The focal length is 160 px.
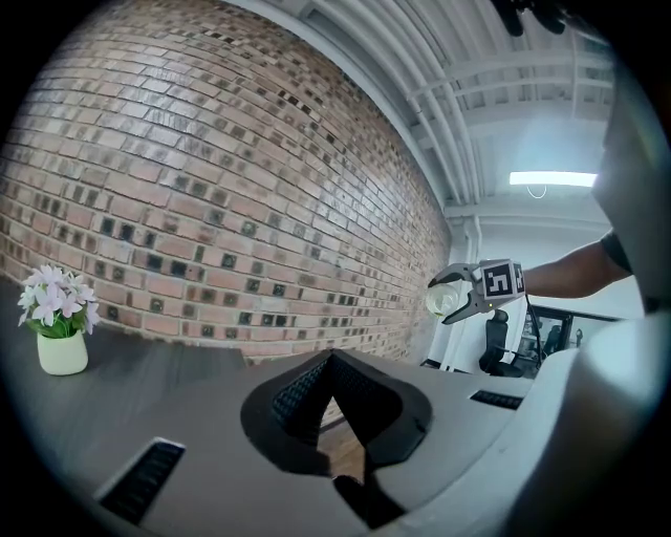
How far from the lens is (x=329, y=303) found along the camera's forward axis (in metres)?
0.738

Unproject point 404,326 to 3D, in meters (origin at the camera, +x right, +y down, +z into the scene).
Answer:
(0.645, 0.550, 1.367)

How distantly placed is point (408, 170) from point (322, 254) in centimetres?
113.9

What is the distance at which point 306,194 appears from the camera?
597 mm

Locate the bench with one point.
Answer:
(173, 356)

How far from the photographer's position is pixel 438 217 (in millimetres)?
1811

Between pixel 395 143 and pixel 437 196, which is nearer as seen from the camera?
pixel 395 143

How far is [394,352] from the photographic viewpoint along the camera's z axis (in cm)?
132.4

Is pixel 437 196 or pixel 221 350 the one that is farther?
pixel 437 196

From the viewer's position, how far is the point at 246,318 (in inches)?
19.58

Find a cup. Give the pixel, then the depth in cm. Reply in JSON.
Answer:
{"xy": [437, 297], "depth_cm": 33.5}

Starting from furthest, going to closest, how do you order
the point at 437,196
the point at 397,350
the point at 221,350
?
the point at 437,196 → the point at 397,350 → the point at 221,350

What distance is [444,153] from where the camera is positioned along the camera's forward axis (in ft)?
4.077

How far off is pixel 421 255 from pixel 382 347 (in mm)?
959

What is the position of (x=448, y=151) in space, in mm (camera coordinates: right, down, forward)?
(1151, -1192, 1193)

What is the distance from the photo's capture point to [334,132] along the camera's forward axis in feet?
2.111

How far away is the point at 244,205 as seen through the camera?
1.495 feet

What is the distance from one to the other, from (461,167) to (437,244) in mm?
973

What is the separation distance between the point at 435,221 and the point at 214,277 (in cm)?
215.5
